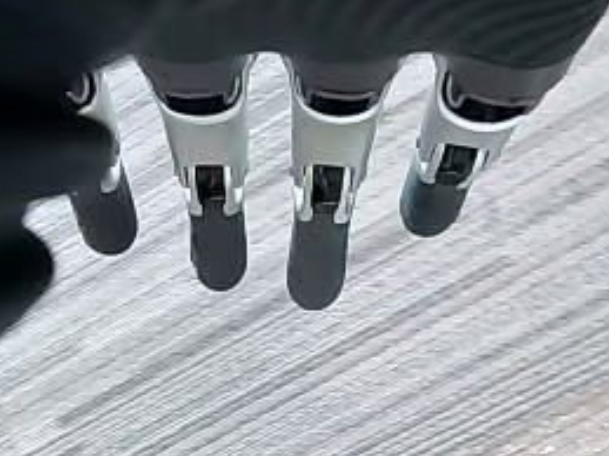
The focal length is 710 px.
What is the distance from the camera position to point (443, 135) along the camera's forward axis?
147 mm

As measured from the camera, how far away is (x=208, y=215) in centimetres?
16.1

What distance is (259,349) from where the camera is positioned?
0.605 metres

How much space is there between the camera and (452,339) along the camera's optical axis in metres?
0.563

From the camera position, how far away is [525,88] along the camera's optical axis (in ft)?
0.394

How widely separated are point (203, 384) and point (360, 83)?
1.722 feet

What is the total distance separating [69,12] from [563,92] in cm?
60.8

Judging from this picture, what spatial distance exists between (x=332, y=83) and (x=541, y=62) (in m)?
0.034

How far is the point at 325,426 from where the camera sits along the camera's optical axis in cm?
56.8

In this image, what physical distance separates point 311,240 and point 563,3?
9.8 cm

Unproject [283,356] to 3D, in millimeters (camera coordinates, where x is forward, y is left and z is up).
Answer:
(597, 19, -110)

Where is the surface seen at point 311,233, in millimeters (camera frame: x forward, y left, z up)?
(172, -1, -2)

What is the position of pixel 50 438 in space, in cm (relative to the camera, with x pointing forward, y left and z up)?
(63.5, 23.9, -19.7)

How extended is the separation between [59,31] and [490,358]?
1.769 feet

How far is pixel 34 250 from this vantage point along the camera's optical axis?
60mm

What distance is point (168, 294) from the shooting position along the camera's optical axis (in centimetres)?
64.7

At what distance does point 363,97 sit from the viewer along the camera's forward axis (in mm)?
130
